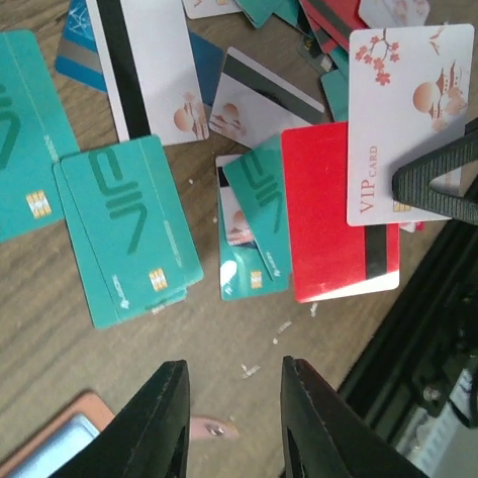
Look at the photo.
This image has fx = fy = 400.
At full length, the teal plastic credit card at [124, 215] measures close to 0.089 meters.
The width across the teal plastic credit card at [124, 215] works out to 0.061 meters.
